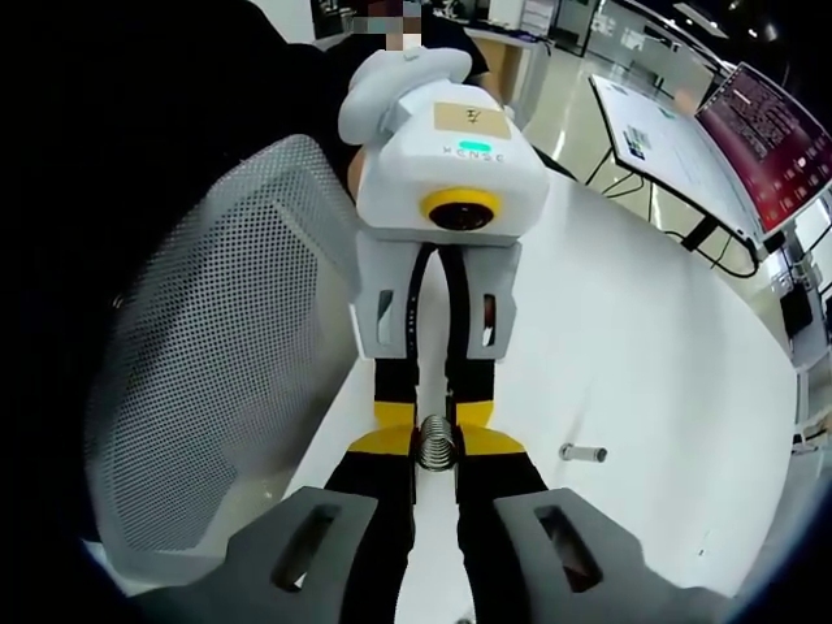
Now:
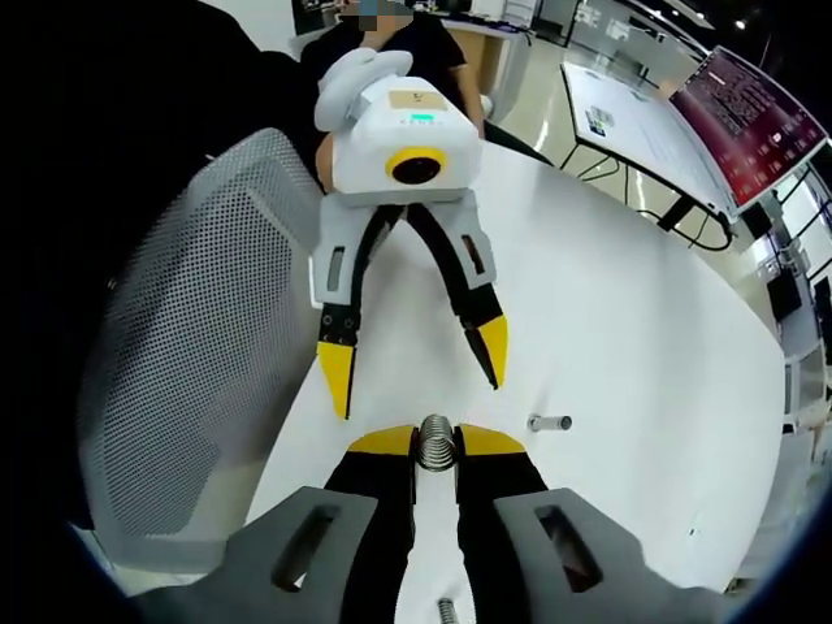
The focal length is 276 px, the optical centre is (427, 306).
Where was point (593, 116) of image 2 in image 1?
[631, 137]
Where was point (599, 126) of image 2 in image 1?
[638, 148]
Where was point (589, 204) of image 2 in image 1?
[620, 225]
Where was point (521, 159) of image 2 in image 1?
[554, 176]
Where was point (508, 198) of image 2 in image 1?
[542, 216]
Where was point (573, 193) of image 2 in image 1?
[605, 212]
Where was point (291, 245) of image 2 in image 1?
[321, 262]
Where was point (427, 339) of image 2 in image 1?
hidden
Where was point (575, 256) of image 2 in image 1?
[607, 279]
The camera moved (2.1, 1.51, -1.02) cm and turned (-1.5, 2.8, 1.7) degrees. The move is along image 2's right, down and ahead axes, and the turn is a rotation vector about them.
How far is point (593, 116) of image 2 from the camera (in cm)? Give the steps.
Match in image 1: (631, 137)
Lens distortion: too large to triangulate
Estimated depth: about 21.8 cm
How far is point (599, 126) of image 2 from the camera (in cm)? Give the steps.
Match in image 1: (638, 148)
Lens distortion: too large to triangulate
Estimated depth: about 20.9 cm
